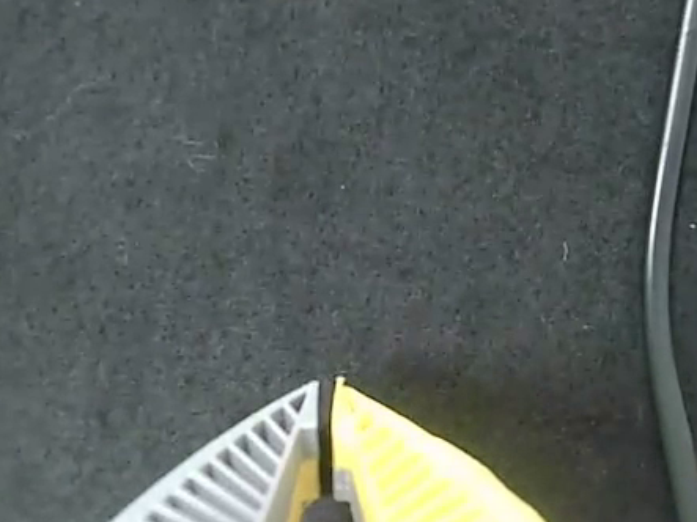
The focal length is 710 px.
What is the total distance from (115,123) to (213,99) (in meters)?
0.02

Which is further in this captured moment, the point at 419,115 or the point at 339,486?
the point at 419,115

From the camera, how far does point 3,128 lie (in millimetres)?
156

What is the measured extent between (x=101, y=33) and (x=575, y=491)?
0.14 metres

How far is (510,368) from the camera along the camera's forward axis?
0.14 m

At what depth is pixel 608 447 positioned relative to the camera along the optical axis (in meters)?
0.14

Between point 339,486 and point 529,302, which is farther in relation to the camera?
point 529,302

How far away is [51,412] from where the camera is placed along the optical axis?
0.14 m

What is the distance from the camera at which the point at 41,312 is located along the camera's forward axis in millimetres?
148

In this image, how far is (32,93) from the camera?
15.7 centimetres

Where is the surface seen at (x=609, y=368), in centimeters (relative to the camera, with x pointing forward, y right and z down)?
(13.8, 5.1, 2.1)

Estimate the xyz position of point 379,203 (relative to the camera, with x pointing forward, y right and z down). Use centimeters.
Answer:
(14.7, 0.6, -1.2)

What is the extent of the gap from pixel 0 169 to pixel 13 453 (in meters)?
0.06

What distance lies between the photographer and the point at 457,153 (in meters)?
0.15

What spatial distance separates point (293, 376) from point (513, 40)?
0.08m

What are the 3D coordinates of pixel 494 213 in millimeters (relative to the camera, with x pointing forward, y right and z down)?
(145, 30, -10)

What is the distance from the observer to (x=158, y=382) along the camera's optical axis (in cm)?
14.4

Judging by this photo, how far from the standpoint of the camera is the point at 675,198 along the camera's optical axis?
14.3 centimetres

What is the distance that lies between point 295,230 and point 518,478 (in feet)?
0.22

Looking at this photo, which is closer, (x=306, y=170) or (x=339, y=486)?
(x=339, y=486)

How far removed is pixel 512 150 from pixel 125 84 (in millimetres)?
83
